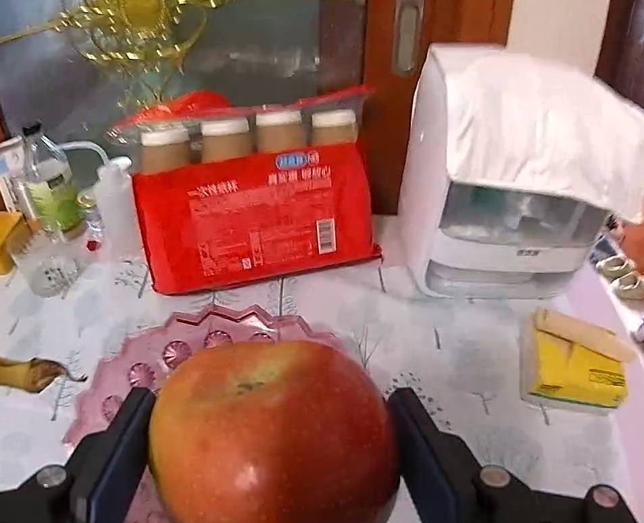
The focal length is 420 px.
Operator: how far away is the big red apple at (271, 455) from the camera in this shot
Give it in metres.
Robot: 0.075 meters
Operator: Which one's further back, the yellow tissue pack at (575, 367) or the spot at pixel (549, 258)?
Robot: the spot at pixel (549, 258)
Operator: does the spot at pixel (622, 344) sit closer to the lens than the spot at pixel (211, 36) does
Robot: yes
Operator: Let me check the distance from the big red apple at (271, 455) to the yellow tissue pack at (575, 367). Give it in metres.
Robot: 0.429 meters
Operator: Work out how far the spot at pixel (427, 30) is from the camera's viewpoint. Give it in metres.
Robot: 0.469 meters
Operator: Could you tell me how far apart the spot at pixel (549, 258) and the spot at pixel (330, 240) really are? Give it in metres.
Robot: 0.273 meters
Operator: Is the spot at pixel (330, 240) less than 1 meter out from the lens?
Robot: yes
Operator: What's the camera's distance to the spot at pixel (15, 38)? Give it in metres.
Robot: 0.438 meters
